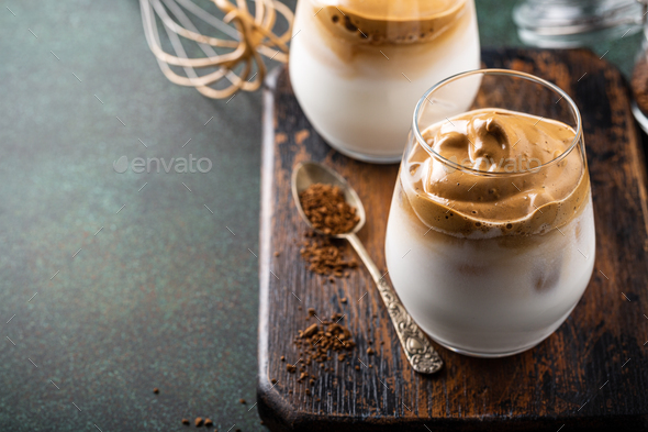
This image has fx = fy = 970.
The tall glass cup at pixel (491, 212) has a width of 7.8 cm.
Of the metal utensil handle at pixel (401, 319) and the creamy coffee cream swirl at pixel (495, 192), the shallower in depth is the creamy coffee cream swirl.
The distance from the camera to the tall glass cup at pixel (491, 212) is 36.0 cm.
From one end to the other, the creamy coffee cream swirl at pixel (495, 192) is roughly 7.0 cm.
